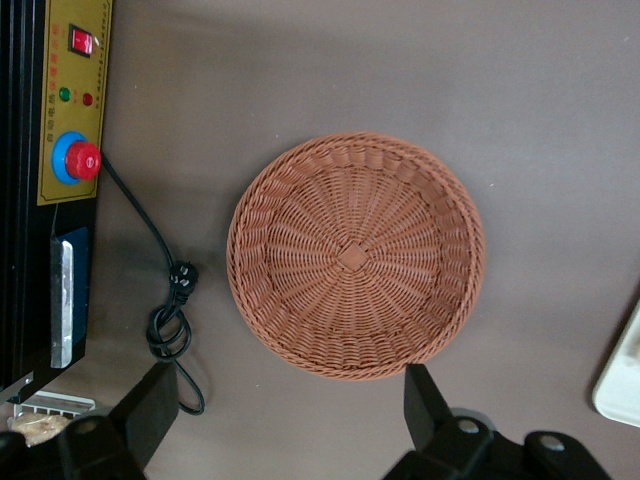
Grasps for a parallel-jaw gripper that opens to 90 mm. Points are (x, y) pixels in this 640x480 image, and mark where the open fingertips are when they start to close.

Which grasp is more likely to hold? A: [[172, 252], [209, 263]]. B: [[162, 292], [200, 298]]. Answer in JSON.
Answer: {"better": "B", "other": "slips"}

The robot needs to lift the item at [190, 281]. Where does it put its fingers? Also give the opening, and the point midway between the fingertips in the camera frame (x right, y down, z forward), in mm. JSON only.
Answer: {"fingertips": [[154, 298], [196, 308]], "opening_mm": 58, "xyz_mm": [-198, 78, 518]}

